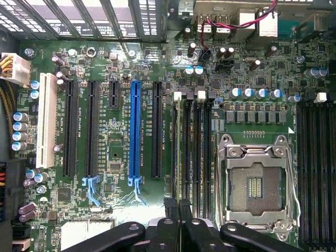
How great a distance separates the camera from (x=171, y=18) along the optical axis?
0.629ft

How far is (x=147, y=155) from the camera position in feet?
0.66

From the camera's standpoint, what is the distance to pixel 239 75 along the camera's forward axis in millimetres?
208

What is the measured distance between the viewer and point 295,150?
0.20 meters

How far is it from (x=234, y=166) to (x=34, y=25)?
0.723ft

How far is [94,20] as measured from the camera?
17.3cm

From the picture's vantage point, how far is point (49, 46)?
0.664 feet

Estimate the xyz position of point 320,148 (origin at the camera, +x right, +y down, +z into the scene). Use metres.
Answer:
(0.152, 0.020, 0.203)

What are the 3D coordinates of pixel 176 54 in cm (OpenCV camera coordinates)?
(0.9, -7.4, 20.7)

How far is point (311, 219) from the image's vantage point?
0.657 feet

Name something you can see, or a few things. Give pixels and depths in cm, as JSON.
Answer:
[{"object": "silver chip socket", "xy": [256, 184], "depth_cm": 20.0}]

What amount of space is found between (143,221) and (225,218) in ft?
0.26

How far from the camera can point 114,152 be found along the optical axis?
0.20m

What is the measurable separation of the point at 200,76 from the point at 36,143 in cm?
17.3

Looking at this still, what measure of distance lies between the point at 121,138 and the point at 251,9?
6.54 inches
